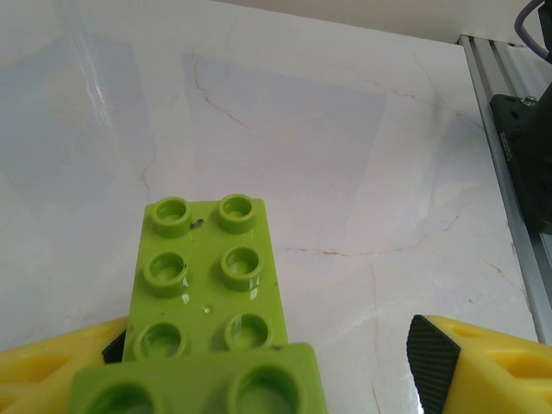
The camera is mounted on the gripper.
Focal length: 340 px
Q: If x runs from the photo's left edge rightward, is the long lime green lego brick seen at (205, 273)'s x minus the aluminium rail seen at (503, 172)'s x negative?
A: Yes
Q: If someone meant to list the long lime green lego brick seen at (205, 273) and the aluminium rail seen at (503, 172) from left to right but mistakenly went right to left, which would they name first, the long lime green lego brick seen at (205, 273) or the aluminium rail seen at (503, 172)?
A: The aluminium rail
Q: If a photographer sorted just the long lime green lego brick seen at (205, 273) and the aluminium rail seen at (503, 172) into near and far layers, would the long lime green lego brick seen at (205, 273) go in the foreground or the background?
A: The foreground
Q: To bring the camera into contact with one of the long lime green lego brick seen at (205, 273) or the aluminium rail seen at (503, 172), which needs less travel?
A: The long lime green lego brick
